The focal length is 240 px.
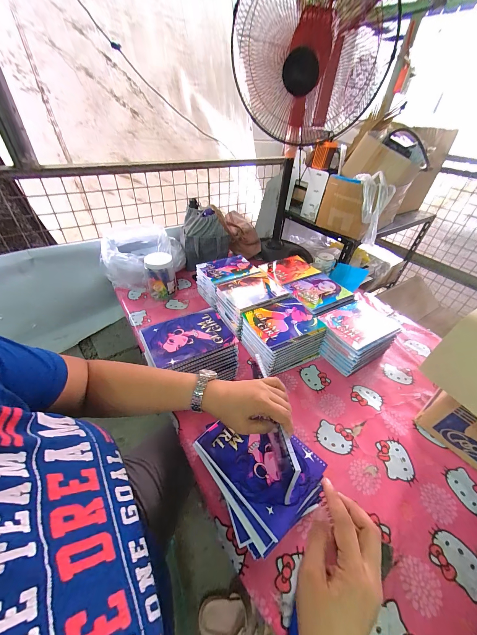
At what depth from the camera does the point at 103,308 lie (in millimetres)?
1026

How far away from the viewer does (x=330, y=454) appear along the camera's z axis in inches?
21.06

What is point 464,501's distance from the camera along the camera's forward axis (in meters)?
0.481

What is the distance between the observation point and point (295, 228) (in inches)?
60.22

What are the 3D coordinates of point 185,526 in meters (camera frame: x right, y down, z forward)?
(-0.219, 0.872, 1.006)

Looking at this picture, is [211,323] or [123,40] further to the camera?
[123,40]

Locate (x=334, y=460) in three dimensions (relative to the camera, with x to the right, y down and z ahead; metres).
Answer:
(0.209, 0.311, 0.526)

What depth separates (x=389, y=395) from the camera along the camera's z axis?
0.663 metres

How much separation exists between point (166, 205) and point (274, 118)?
0.525 metres

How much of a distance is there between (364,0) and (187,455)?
1.836 metres

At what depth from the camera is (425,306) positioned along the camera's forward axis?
1.473m

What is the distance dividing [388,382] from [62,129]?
170.5cm

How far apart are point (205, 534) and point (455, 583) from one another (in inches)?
34.87

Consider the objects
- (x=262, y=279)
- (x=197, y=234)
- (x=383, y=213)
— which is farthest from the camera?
(x=383, y=213)

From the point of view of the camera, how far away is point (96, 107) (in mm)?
1131

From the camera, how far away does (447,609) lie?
0.372 meters

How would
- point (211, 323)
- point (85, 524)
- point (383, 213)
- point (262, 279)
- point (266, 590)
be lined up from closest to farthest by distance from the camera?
point (85, 524), point (266, 590), point (211, 323), point (262, 279), point (383, 213)

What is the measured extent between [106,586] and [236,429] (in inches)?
7.31

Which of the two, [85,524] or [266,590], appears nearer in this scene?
[85,524]

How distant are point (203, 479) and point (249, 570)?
15.7 cm

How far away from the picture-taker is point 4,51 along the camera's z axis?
929mm

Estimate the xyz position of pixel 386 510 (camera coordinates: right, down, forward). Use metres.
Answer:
(0.284, 0.371, 0.463)

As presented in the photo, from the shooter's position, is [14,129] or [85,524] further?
[14,129]
